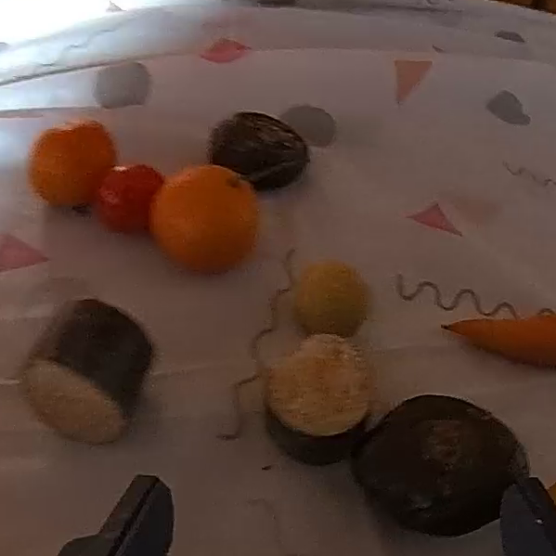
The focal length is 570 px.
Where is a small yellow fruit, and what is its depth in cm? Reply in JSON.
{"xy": [331, 297], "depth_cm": 19.2}
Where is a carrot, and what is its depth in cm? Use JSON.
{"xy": [553, 339], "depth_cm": 20.4}
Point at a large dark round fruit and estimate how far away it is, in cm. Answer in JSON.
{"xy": [440, 460], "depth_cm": 15.1}
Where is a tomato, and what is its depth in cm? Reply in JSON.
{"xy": [125, 196], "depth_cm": 19.9}
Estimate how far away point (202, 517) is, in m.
0.151
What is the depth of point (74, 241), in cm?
20.6
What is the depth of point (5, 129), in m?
0.232
